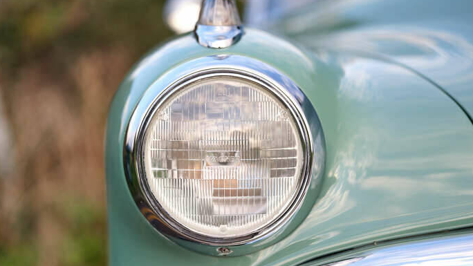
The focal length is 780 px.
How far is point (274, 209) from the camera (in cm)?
81.0
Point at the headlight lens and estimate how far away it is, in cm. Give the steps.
Location: (223, 157)
Endpoints: (142, 142), (306, 171)
Size in the image = √((306 − 142)² + (171 − 142)²) = 167 px
True size ≈ 17.3 cm
Distance from the camera = focal length × true size ÷ size in the image = 780 × 17.3 ÷ 167 = 80.8 cm
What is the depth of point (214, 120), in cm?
80.5
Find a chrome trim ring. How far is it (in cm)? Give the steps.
Location: (259, 80)
Endpoints: (153, 225), (291, 80)
Size in the image = √((291 − 153)² + (225 − 80)²) = 200 px
True size ≈ 20.8 cm
Distance from the camera = focal length × true size ÷ size in the image = 780 × 20.8 ÷ 200 = 81.1 cm
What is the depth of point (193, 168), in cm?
80.8
